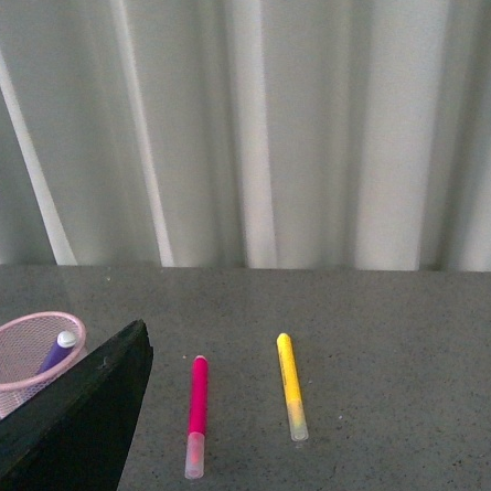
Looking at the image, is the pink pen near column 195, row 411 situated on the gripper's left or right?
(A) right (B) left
B
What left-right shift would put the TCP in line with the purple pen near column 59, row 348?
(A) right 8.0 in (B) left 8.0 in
B
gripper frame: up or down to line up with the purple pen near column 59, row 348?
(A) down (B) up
A
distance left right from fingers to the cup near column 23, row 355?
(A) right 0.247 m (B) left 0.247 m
B
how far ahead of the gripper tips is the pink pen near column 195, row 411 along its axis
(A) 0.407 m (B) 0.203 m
B
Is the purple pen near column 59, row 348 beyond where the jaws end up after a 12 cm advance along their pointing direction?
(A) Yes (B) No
A
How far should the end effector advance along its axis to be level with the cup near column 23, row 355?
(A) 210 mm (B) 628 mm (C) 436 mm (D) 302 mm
A
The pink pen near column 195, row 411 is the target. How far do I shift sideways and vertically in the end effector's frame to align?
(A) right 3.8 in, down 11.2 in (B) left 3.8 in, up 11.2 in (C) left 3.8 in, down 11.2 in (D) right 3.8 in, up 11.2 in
C
